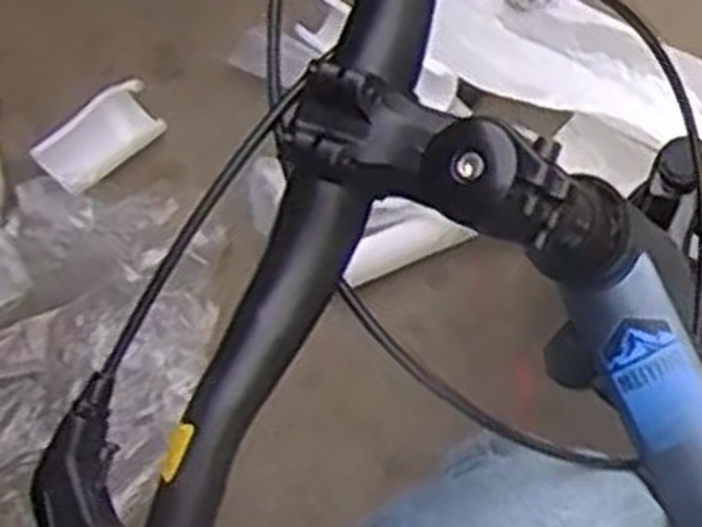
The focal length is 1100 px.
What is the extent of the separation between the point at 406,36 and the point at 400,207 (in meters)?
0.68

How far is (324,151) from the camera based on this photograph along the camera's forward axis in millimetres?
376

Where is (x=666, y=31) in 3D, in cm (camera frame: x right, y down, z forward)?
(37.7, -27.7, 129.0)

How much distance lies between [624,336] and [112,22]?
979 millimetres

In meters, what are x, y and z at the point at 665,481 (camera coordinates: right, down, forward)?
(0.137, 0.096, 0.467)

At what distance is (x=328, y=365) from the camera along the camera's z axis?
110.6 cm

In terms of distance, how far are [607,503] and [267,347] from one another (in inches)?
6.31

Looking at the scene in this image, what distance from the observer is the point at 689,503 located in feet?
1.51

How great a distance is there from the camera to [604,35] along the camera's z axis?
1228 mm

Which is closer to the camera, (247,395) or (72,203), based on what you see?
(247,395)

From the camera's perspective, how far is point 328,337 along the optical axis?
1.11m

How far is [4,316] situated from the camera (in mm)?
1103

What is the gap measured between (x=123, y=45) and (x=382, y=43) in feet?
3.13

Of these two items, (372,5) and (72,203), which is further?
(72,203)

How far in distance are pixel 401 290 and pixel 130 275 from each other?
0.26m

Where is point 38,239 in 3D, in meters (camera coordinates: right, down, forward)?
(-0.284, -0.021, 1.048)

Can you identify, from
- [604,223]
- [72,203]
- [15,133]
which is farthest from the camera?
[15,133]

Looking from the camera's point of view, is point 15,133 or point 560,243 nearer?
point 560,243

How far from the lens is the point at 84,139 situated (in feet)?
3.85

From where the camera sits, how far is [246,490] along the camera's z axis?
1049 mm

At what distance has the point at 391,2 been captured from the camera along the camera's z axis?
15.38 inches

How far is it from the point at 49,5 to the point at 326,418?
0.60m

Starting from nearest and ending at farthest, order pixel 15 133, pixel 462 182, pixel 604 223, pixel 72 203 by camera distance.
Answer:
pixel 462 182 < pixel 604 223 < pixel 72 203 < pixel 15 133
